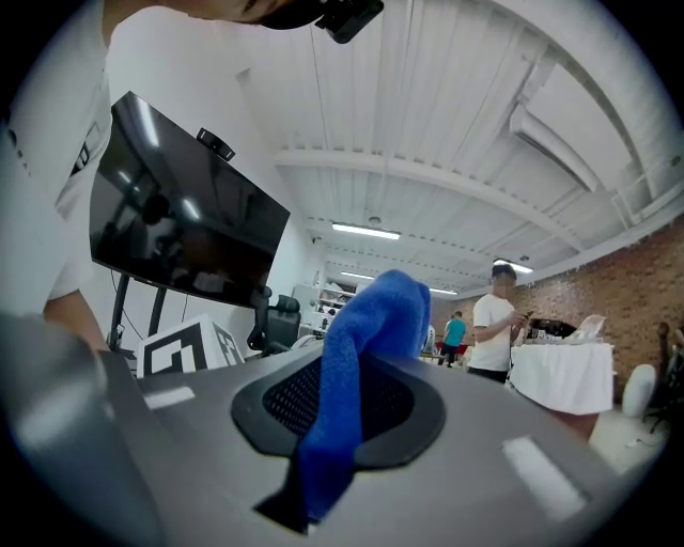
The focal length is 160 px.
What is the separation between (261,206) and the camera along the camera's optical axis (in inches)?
36.29

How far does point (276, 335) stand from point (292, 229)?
199.2 centimetres

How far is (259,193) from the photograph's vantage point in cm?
89.6

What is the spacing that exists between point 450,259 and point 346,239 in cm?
267.9

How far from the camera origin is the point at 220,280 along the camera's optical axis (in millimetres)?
737

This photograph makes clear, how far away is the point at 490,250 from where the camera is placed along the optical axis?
9.402 feet

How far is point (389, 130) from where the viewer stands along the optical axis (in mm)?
1373

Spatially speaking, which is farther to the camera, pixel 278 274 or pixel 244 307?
pixel 278 274

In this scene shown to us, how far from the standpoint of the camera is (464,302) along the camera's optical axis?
436.9 cm

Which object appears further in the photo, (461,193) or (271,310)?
(461,193)

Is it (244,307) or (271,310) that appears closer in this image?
(244,307)

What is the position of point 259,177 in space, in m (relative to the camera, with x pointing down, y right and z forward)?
(-1.113, -1.034, 1.697)

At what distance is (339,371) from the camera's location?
0.073 meters

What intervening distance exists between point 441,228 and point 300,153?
8.817ft

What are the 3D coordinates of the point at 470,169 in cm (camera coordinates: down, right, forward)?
(-120.5, 154.2, 146.9)

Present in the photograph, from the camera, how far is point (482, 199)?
160.5 cm

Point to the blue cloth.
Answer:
(363,319)

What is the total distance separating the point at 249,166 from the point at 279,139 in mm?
594
